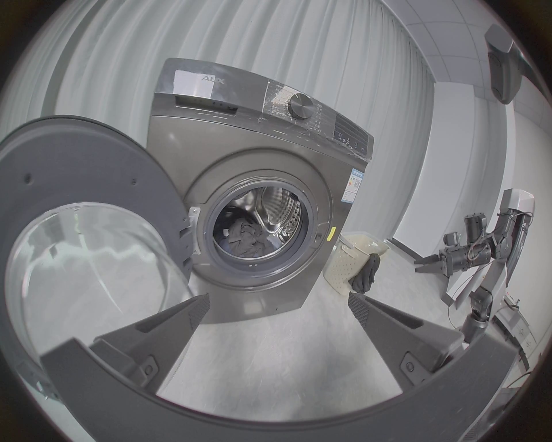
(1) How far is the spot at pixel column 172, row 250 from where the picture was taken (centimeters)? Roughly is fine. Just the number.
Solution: 25
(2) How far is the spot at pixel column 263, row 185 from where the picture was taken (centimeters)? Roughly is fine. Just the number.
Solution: 34
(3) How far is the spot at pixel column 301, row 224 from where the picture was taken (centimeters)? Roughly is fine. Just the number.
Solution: 49
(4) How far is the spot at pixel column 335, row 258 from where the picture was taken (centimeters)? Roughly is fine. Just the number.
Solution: 91
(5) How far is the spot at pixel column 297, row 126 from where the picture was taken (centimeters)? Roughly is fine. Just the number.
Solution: 30
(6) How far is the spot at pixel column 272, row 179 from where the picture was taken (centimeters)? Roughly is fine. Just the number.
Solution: 35
